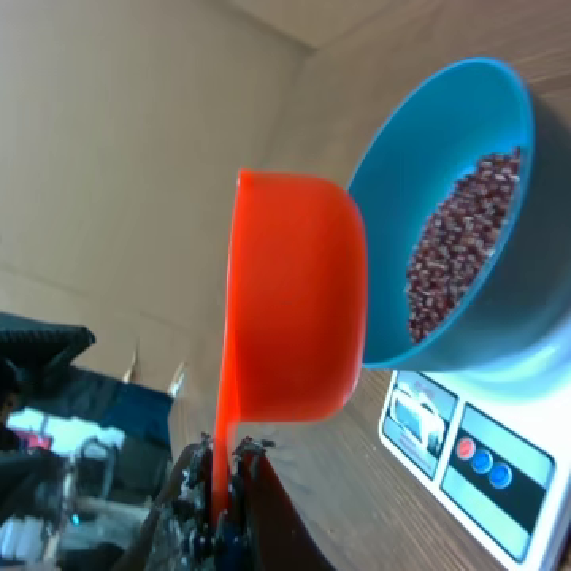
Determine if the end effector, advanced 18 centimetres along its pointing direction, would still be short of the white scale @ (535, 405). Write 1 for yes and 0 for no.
0
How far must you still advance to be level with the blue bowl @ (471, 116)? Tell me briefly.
23.8 centimetres from the fingertips.
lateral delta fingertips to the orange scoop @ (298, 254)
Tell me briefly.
Best guess: 1.2 centimetres to the right.
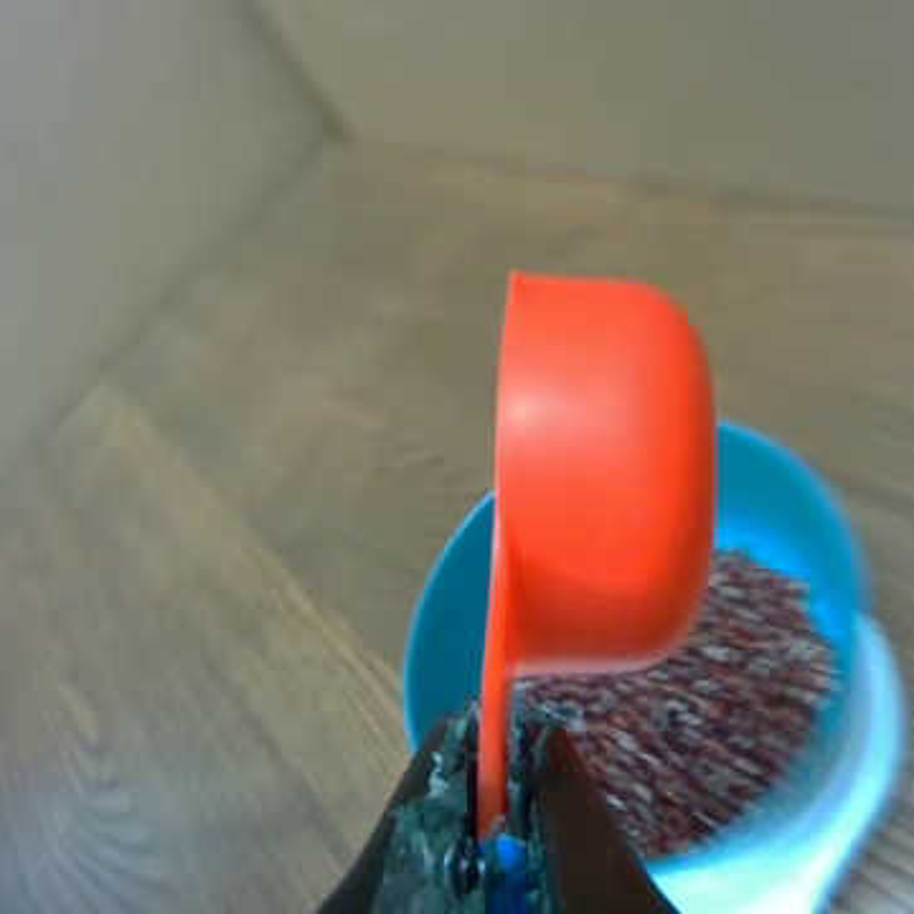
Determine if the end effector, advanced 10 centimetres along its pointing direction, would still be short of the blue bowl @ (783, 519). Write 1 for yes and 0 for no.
1
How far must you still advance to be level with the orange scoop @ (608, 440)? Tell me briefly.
2.1 centimetres from the fingertips.
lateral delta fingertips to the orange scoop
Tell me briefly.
Best guess: 1.1 centimetres to the right.
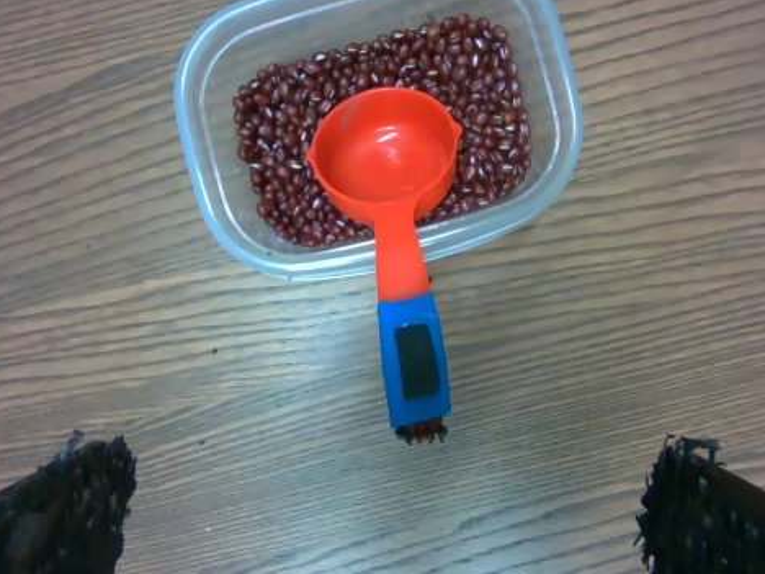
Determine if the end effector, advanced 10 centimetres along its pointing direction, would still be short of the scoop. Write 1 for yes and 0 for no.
1
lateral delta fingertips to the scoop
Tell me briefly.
Best guess: 0.7 centimetres to the left.
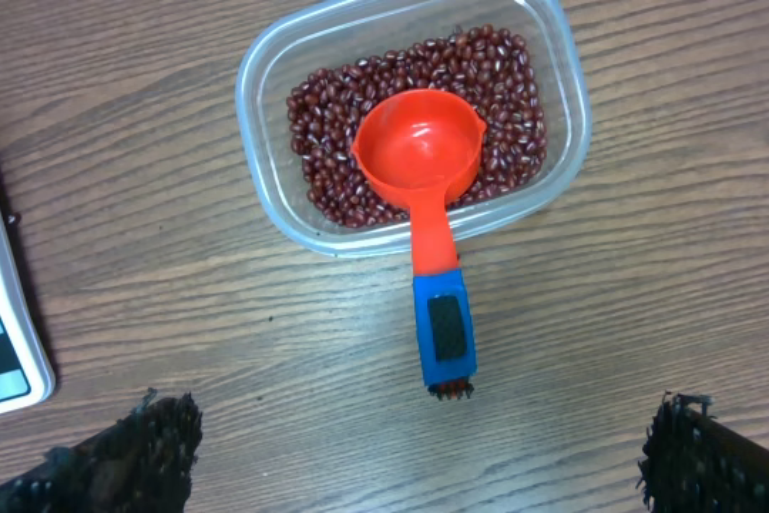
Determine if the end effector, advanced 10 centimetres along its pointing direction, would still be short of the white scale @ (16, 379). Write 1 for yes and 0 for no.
1
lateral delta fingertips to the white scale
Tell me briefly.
Best guess: 25.2 centimetres to the left.
